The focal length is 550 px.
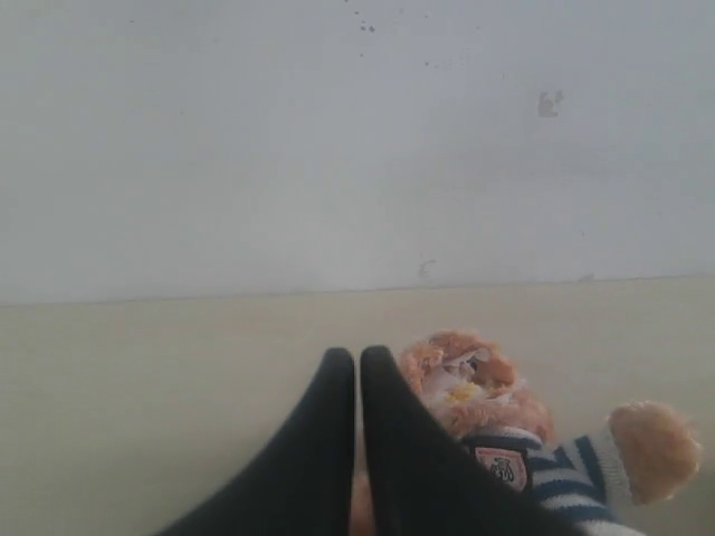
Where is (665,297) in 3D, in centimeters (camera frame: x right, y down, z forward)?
(39.3, 6.9, 70.3)

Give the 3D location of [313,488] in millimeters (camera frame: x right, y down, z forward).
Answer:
(-5, 30, 67)

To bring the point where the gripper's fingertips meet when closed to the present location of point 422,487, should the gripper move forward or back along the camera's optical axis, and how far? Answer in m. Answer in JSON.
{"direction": "back", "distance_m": 0.053}

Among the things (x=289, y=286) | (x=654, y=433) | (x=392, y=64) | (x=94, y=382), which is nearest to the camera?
(x=654, y=433)

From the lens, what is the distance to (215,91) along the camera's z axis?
605 mm

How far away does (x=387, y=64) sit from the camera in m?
0.611

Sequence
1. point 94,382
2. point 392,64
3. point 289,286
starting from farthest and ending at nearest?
point 289,286 > point 392,64 > point 94,382

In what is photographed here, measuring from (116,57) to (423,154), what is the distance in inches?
13.84

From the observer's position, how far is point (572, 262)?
2.400 ft

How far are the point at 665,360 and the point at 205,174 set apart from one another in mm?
534

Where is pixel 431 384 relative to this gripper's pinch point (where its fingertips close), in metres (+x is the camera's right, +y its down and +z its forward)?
(0.051, 0.066, 0.261)

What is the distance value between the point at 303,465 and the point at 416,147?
0.601 metres

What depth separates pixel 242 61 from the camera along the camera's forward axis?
0.596m

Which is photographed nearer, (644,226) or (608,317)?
(608,317)

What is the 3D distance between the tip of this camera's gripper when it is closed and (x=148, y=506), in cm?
34.2

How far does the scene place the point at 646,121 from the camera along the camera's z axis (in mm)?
665

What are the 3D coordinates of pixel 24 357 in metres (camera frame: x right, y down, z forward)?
(-0.341, 0.119, 0.573)

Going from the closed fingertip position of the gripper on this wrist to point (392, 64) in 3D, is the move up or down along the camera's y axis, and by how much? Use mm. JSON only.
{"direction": "up", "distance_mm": 230}

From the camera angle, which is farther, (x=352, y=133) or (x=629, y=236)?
(x=629, y=236)

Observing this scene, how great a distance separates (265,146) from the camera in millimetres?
634

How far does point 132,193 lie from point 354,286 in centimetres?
29.1

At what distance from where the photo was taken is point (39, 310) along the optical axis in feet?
2.202

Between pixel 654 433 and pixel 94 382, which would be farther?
pixel 94 382

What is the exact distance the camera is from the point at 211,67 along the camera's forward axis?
1.953 ft

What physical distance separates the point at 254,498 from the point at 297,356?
20.34 inches

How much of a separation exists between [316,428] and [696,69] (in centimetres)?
72.8

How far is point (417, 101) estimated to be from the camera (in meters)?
0.630
